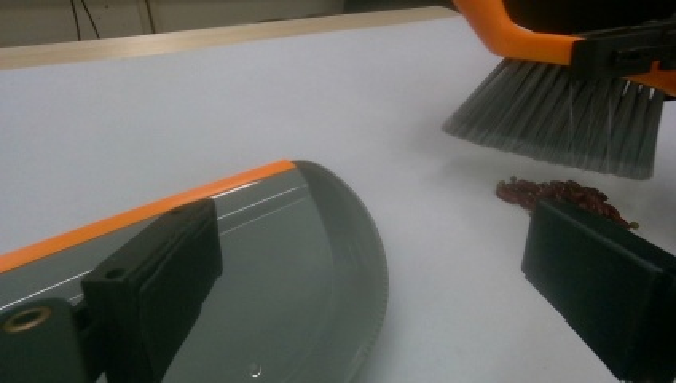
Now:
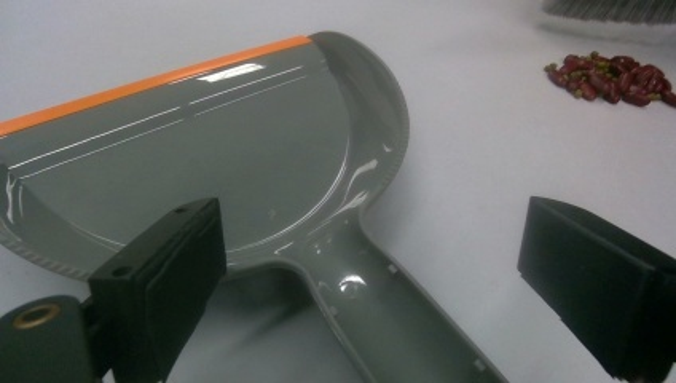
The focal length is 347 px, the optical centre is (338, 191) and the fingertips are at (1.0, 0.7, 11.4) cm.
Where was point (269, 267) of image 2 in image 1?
out of view
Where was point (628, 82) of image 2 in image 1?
[576, 200]
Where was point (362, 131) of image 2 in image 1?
[344, 268]
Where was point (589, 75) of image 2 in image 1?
[540, 195]
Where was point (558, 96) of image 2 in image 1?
[514, 213]
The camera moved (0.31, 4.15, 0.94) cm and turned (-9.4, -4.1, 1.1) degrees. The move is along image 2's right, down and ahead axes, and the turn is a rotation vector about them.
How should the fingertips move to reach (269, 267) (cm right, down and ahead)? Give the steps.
Same point in image 1: out of view, so can't triangulate
Depth ≈ 13.5 cm
Right of the camera = (x - centre x) × depth / focal length = (269 - 338) × 13.5 / 347 = -2.7 cm
Down from the camera = (y - centre y) × depth / focal length = (267 - 191) × 13.5 / 347 = 3.0 cm
From the fingertips = (right, down, depth) - fingertips = (-2.7, 3.0, 13.5) - (1.0, 0.7, 11.4) = (-3.7, 2.3, 2.1) cm
Would closing now pinch that exact spot? no
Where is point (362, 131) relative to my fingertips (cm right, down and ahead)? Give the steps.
Same point in image 1: (344, 268)
Lens distortion: small
Without the rotation = (344, 268) rotated by (9.4, 4.1, -1.1) degrees = (369, 210)
Parallax in y = 210 - 131 = 79 px
Pixels from centre = 210 - 191 = 19 px
Depth = (focal length × move down - pixels from centre × move ahead) / parallax = (347 × 4.15 - 19 × 0.94) / 79 = (1440.05 - 17.86) / 79 = 1422.19 / 79 = 18.0 cm
Right of the camera = (x - centre x) × depth / focal length = (362 - 338) × 18.0 / 347 = 1.2 cm
Down from the camera = (y - centre y) × depth / focal length = (131 - 191) × 18.0 / 347 = -3.1 cm
From the fingertips = (right, down, depth) - fingertips = (1.2, -3.1, 18.0) - (1.0, 0.7, 11.4) = (0.2, -3.8, 6.6) cm
Would closing now pinch that exact spot? no
